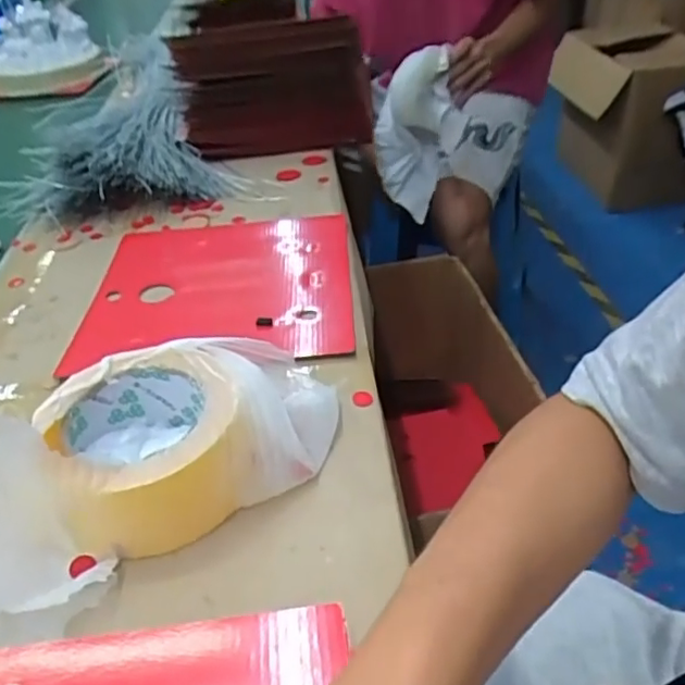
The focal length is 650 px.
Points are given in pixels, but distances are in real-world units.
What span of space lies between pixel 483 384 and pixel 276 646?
1077mm

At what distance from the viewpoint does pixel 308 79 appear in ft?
2.57

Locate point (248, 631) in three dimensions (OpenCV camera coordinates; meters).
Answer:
(-0.040, 0.122, 0.274)

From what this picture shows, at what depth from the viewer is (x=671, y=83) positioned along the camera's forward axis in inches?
81.33

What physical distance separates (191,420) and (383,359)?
82.6 centimetres

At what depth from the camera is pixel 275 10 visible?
179.5cm

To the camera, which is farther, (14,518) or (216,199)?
(216,199)

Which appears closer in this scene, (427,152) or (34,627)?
(34,627)

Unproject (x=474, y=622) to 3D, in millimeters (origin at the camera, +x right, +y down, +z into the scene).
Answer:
(46, 98, 227)

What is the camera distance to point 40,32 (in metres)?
1.18

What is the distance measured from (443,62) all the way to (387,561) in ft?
2.96

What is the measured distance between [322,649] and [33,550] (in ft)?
0.54

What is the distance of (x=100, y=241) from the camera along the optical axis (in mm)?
660

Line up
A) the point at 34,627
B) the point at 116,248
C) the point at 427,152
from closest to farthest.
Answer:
the point at 34,627 → the point at 116,248 → the point at 427,152

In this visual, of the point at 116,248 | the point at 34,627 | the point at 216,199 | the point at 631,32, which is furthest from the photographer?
the point at 631,32

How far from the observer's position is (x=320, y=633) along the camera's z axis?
0.27 m

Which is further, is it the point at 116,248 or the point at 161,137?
the point at 161,137

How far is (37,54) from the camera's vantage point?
1.20 metres

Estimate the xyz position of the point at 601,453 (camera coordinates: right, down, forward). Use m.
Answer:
(0.123, 0.053, 0.309)

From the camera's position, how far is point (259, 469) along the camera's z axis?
1.211 ft

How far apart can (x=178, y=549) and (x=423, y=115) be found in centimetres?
95.0

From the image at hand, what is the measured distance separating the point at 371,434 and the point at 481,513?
0.465 ft

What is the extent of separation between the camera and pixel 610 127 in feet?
6.77
